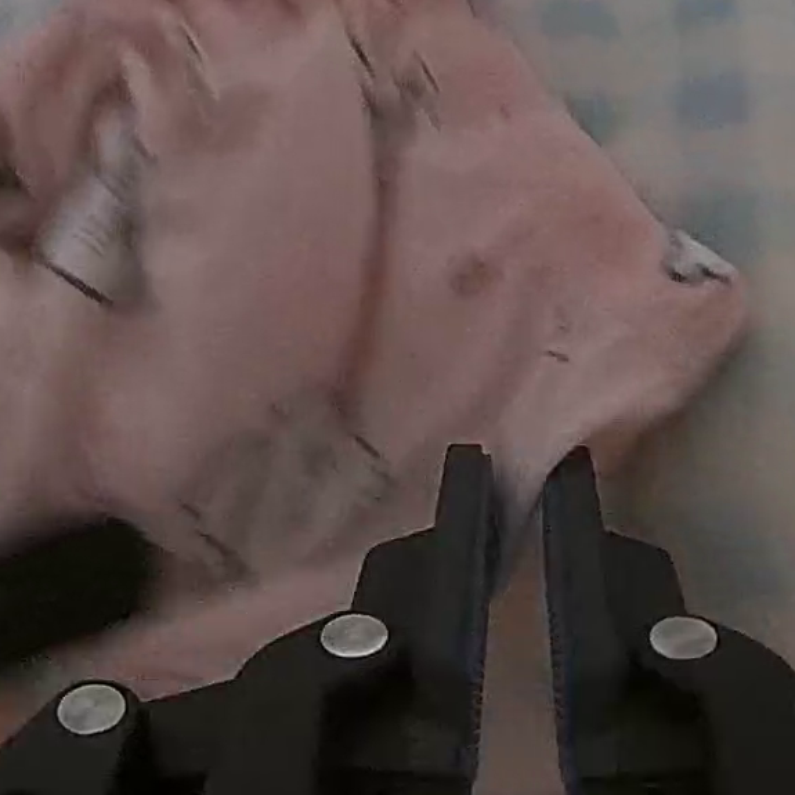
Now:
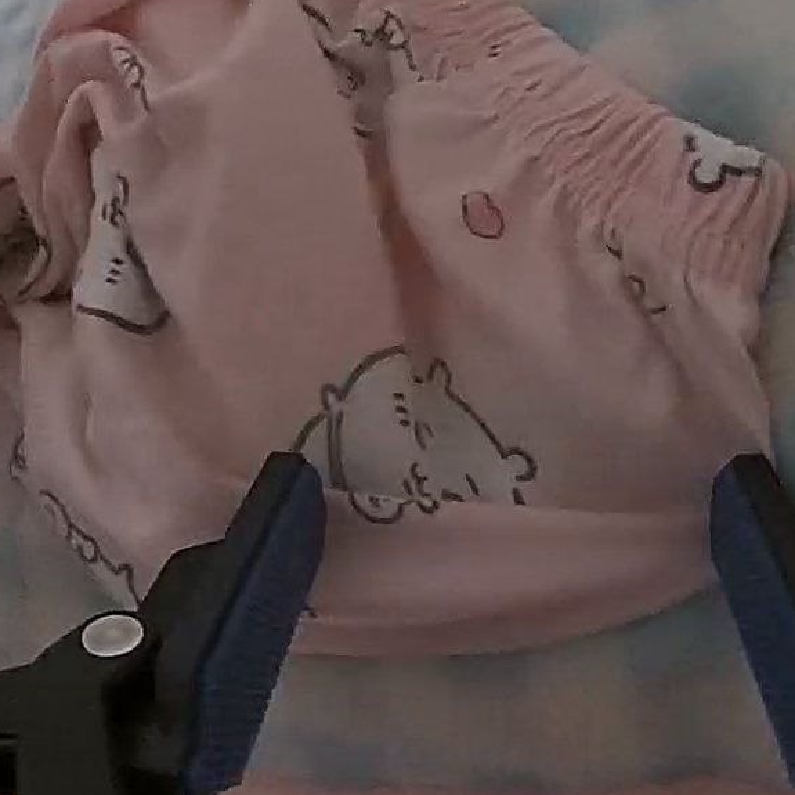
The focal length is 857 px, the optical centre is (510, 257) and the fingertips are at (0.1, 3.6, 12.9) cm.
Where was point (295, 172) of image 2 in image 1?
[317, 192]
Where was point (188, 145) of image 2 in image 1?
[232, 142]
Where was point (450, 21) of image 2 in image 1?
[476, 86]
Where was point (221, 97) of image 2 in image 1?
[278, 106]
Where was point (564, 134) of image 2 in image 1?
[563, 215]
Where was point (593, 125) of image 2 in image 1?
[591, 212]
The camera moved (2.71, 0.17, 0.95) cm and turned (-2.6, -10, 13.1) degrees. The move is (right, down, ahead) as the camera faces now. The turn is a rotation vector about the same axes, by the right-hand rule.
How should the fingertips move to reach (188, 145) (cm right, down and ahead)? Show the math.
In image 1: (232, 142)
Lens distortion: large, but it mostly cancels out here
Without the rotation = (232, 142) rotated by (2.6, 10, -13.1) degrees = (366, 155)
Disparity in x = 366 - 188 = 178 px
Pixels from centre = 366 - 510 = -144 px
Depth = (focal length * move right - pixels from centre * move ahead) / disparity = (857 * 2.71 - (-144) * 0.95) / 178 = (2322.47 - (-136.8)) / 178 = 2459.27 / 178 = 13.8 cm
Right of the camera: about -5.5 cm
Down from the camera: about -1.9 cm
From the fingertips = (right, down, depth) - fingertips = (-5.5, -1.9, 13.8) - (0.1, 3.6, 12.9) = (-5.6, -5.5, 0.9) cm
Would closing now pinch that exact spot? no
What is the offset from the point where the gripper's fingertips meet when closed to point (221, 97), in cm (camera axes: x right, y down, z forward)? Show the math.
In image 1: (278, 106)
Lens distortion: large, but it mostly cancels out here
Without the rotation = (278, 106) rotated by (2.6, 10, -13.1) degrees = (399, 110)
Disparity in x = 399 - 221 = 178 px
Pixels from centre = 399 - 510 = -111 px
Depth = (focal length * move right - pixels from centre * move ahead) / disparity = (857 * 2.71 - (-111) * 0.95) / 178 = (2322.47 - (-105.45)) / 178 = 2427.92 / 178 = 13.6 cm
Right of the camera: about -4.8 cm
Down from the camera: about -2.7 cm
From the fingertips = (right, down, depth) - fingertips = (-4.8, -2.7, 13.6) - (0.1, 3.6, 12.9) = (-4.9, -6.3, 0.7) cm
Would closing now pinch that exact spot? no
